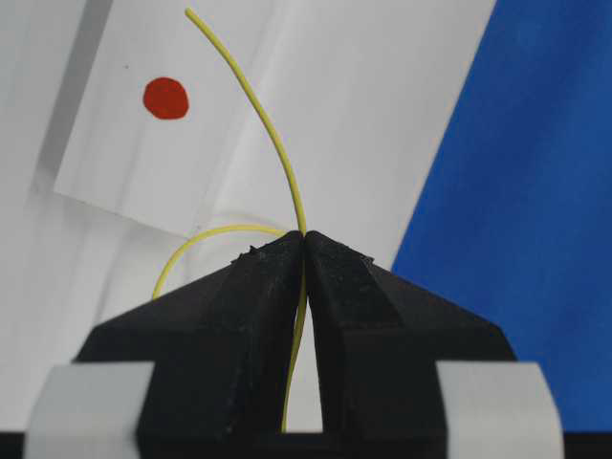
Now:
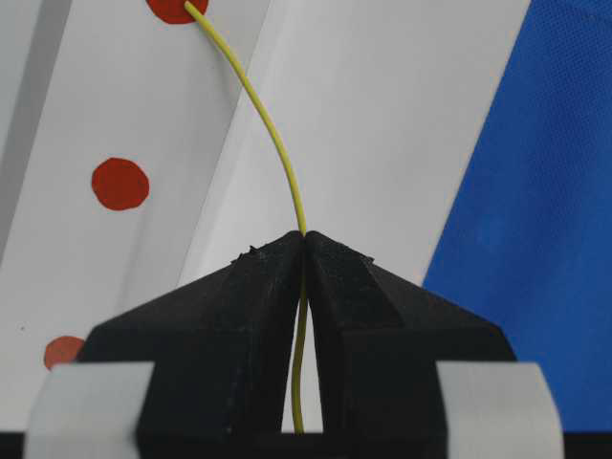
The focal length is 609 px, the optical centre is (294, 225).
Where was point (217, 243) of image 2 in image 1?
[289, 23]
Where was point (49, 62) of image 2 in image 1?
out of view
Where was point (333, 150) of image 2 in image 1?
out of view
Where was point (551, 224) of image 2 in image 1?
[573, 38]
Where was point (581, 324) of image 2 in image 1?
[598, 136]
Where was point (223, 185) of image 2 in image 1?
out of view
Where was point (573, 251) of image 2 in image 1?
[591, 65]
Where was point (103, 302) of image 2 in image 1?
[198, 47]
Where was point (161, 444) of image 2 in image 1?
on the gripper
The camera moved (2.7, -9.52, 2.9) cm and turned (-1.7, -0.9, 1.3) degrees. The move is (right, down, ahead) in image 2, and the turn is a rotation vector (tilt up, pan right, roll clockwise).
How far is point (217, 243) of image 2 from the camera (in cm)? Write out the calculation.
Same point in image 1: (289, 23)
Lens distortion: small
Corrected for the turn = (289, 23) rotated by (1.7, 0.9, -1.3) degrees = (294, 3)
Parallax in y = 3 - 243 = -240 px
Pixels from centre = 3 - 225 = -222 px
Depth = (focal length * move down - pixels from centre * move ahead) / parallax = (609 * (-9.52) - (-222) * 2.9) / (-240) = (-5797.68 - (-643.8)) / (-240) = -5153.88 / (-240) = 21.5 cm
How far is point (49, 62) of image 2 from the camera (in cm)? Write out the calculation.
Same point in image 1: out of view, so can't triangulate
Estimated depth ≈ 17.3 cm
